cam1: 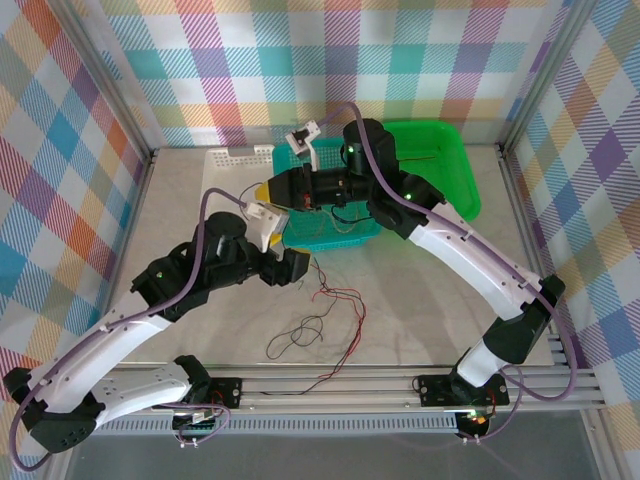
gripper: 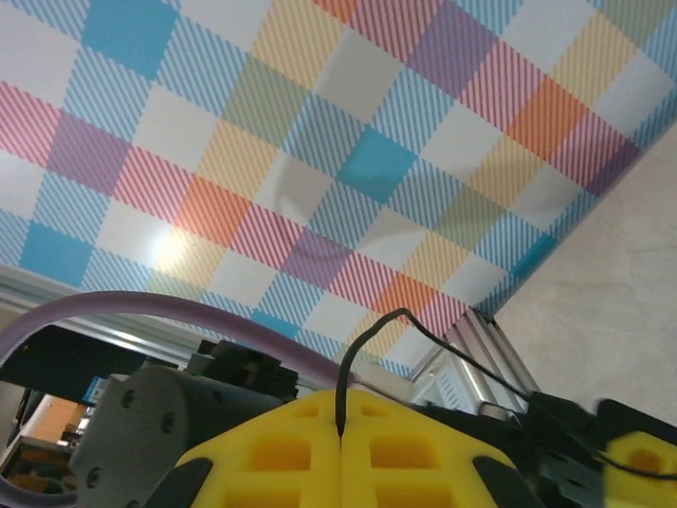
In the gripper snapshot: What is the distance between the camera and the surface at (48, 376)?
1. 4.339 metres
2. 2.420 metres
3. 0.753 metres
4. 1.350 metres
3
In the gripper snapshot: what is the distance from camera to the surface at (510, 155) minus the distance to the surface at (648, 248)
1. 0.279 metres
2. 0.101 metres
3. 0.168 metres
2
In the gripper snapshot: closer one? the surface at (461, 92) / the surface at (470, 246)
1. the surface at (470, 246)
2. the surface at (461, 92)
2
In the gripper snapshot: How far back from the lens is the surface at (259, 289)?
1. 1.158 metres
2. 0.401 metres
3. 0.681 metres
3
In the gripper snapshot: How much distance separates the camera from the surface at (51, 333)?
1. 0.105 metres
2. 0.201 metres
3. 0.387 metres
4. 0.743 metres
4
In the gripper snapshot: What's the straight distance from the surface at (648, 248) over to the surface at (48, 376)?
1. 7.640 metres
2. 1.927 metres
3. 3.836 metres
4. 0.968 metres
4
